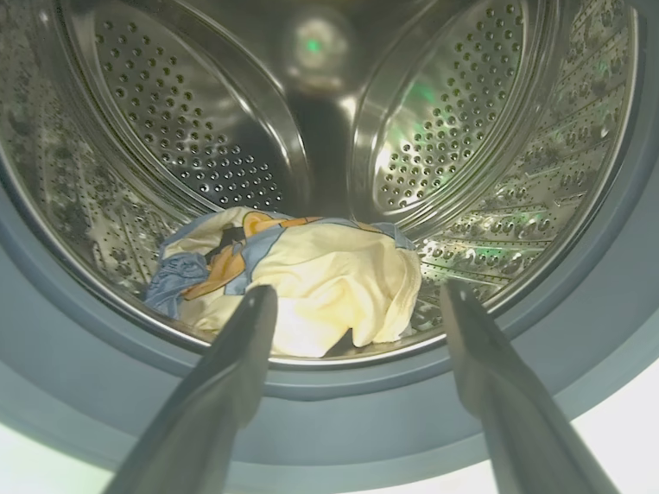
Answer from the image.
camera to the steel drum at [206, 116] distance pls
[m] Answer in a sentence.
The depth is 0.487 meters.
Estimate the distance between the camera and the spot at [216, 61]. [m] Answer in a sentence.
That's 0.454 meters.
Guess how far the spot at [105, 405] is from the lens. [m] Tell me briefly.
Around 0.199 meters.
